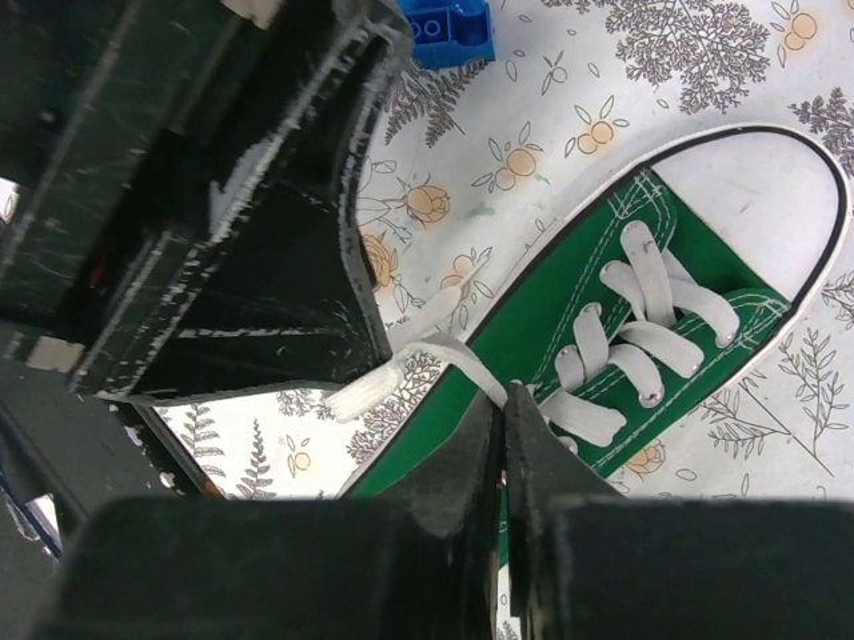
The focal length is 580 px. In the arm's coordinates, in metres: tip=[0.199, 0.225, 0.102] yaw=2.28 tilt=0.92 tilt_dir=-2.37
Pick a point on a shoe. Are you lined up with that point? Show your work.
Shoe: at (669, 286)
Going straight down, the gripper lands at: (525, 379)
Error right in the image ~ 0.051 m
Error up in the image ~ 0.034 m
Image right, in the arm's axes = (cos(yaw), sin(yaw)) = (cos(2.28), sin(2.28)) = (-0.651, 0.759)
Image up, in the arm's axes = (-sin(yaw), cos(yaw)) = (-0.759, -0.651)
Move = error right * image right + error up * image up = 0.051 * (-0.651, 0.759) + 0.034 * (-0.759, -0.651) = (-0.059, 0.017) m
Goal = tip + move = (0.199, 0.225) + (-0.059, 0.017) = (0.140, 0.242) m
Length of the move = sqrt((-0.059)**2 + 0.017**2) = 0.061 m
Lined up (within 0.02 m)? 0.061 >= 0.02, so no
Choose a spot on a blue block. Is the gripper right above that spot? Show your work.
Blue block: at (453, 32)
Going straight down, the gripper lands at: (525, 379)
Error right in the image ~ -0.028 m
Error up in the image ~ 0.143 m
Image right, in the arm's axes = (cos(yaw), sin(yaw)) = (cos(2.28), sin(2.28)) = (-0.651, 0.759)
Image up, in the arm's axes = (-sin(yaw), cos(yaw)) = (-0.759, -0.651)
Move = error right * image right + error up * image up = -0.028 * (-0.651, 0.759) + 0.143 * (-0.759, -0.651) = (-0.090, -0.114) m
Goal = tip + move = (0.199, 0.225) + (-0.090, -0.114) = (0.109, 0.111) m
Length of the move = sqrt((-0.090)**2 + (-0.114)**2) = 0.145 m
Lined up (within 0.02 m)? 0.145 >= 0.02, so no
